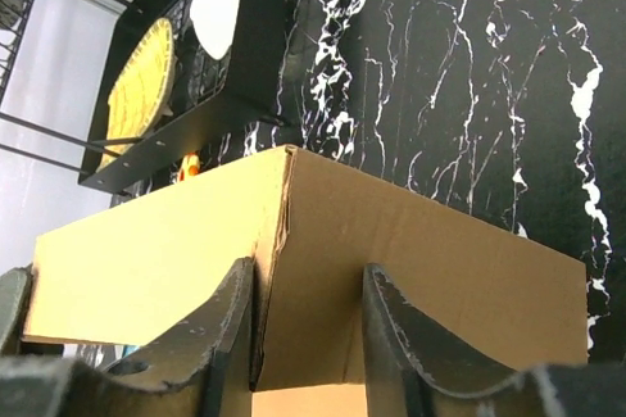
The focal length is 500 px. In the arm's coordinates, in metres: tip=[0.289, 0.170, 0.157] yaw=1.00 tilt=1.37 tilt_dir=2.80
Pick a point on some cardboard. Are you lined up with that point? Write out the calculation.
Cardboard: at (126, 271)
Where the gripper would land if lowered straight down: (312, 275)
Gap right in the picture ≈ -0.091 m
Gap up in the picture ≈ 0.016 m
Picture right, in the arm's axes = (cos(yaw), sin(yaw)) = (cos(1.00), sin(1.00)) = (0.540, 0.841)
Picture up, in the arm's axes = (-sin(yaw), cos(yaw)) = (-0.841, 0.540)
Move = gap right × picture right + gap up × picture up = -0.091 × (0.540, 0.841) + 0.016 × (-0.841, 0.540) = (-0.063, -0.068) m
Goal = tip + move = (0.289, 0.170) + (-0.063, -0.068) = (0.226, 0.102) m
Length of the move = √((-0.063)² + (-0.068)²) = 0.093 m
Lined up (within 0.02 m)? 0.093 ≥ 0.02, so no
